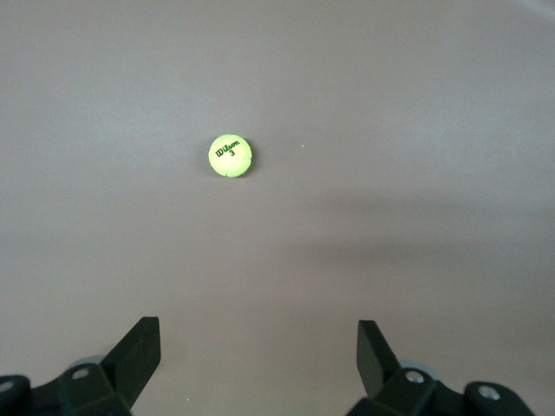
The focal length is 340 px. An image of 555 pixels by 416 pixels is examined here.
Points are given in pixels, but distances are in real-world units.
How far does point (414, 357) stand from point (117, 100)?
720 mm

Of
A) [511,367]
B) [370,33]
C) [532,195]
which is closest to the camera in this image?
[370,33]

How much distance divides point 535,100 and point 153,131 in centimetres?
66.5

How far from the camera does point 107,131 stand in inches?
22.58

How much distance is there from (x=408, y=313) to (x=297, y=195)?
30.9cm

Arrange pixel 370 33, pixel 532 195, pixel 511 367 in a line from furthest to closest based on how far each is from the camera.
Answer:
1. pixel 511 367
2. pixel 532 195
3. pixel 370 33

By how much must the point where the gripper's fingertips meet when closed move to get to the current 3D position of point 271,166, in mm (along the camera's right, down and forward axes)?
(-4, -141, 424)

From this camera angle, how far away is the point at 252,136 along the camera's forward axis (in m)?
0.58

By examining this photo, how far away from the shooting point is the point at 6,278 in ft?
1.99

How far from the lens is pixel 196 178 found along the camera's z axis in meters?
0.59

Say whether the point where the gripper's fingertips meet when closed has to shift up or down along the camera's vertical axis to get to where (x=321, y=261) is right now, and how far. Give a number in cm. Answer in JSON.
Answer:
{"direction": "down", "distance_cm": 2.8}

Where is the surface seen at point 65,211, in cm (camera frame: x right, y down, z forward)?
(-38.1, -0.1, 59.2)

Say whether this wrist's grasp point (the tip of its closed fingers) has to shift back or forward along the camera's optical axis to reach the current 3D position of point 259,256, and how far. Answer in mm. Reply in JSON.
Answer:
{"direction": "forward", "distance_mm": 447}

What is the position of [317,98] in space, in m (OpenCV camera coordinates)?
(0.064, -0.194, 0.573)

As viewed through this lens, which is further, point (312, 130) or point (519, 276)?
point (519, 276)

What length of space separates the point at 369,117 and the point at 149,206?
1.366ft

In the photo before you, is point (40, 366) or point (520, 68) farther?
point (40, 366)

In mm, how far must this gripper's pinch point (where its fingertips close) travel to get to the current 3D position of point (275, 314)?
482

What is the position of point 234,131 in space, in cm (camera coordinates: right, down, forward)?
(-7.9, -13.8, 57.8)

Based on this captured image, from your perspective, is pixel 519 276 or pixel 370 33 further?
pixel 519 276

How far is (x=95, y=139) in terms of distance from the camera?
1.887ft

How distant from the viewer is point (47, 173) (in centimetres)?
58.1

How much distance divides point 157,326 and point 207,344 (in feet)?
1.70

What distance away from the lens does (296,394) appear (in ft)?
2.15

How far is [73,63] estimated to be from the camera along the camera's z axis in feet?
1.83

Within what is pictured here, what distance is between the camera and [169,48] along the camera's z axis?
556mm

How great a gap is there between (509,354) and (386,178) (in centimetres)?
43.0
